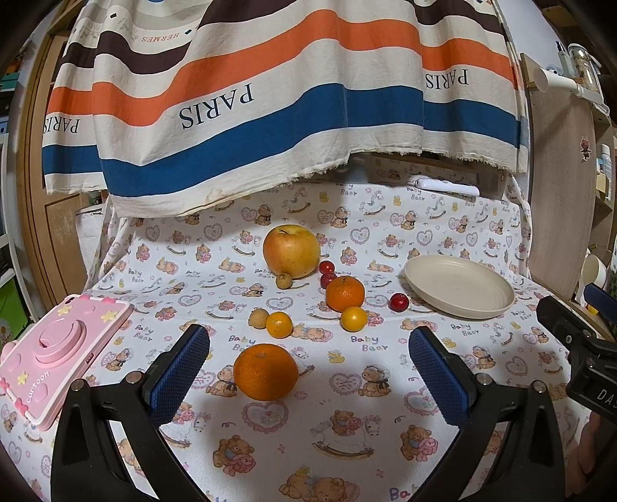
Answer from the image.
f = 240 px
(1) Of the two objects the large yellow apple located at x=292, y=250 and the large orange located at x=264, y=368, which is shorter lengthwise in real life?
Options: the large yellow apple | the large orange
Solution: the large orange
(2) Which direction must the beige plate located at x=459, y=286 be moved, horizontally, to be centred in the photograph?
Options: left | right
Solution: left
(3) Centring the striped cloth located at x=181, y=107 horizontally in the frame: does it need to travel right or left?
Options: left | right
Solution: right
